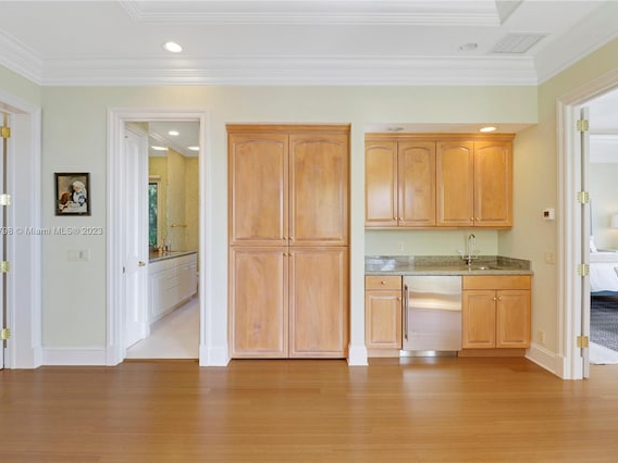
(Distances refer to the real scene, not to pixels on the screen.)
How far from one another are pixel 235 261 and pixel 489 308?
2.63 meters

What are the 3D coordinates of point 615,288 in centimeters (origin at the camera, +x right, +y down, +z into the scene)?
(474, 88, 512)

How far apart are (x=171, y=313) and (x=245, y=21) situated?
431 centimetres

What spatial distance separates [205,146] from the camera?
3.22 meters

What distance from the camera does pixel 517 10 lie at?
2.41 m

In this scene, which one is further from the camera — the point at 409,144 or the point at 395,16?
the point at 409,144

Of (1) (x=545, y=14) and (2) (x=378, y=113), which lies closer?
(1) (x=545, y=14)

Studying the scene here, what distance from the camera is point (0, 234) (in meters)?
3.14

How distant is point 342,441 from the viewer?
2091 millimetres

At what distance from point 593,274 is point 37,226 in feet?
24.3

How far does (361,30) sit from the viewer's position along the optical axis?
106 inches

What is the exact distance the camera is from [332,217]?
3.34 meters

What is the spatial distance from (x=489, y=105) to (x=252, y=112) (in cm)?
232

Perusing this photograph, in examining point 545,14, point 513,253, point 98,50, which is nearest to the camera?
point 545,14

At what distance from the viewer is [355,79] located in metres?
3.22

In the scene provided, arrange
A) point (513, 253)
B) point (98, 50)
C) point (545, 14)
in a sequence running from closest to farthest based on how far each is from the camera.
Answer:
point (545, 14) < point (98, 50) < point (513, 253)

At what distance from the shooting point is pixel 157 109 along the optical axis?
3.23 meters

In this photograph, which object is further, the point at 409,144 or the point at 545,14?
the point at 409,144

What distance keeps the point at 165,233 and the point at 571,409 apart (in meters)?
5.96

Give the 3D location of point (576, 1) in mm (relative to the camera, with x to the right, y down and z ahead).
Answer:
(1883, -1622, 2333)

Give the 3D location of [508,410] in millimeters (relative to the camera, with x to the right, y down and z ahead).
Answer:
(1472, 1319, 2444)

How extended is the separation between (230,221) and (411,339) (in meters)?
2.19

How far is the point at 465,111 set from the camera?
3261 mm
